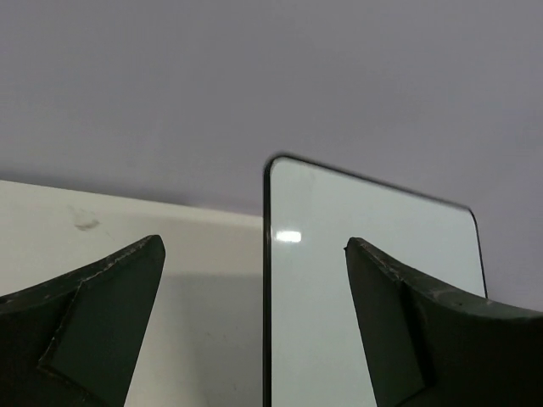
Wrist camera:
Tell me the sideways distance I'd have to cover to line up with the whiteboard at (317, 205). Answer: 5.2 cm right
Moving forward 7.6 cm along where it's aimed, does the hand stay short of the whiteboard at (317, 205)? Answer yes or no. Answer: yes
